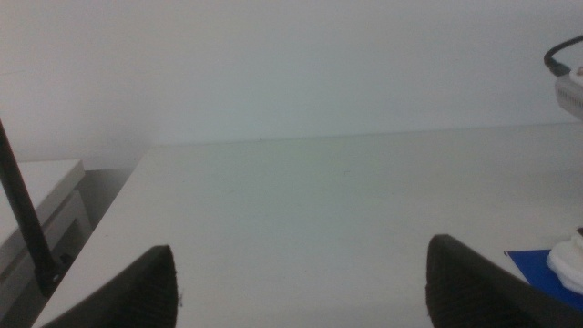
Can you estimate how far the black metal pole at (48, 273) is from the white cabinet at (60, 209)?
0.140 m
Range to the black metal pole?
0.439 m
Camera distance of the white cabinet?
0.555 m
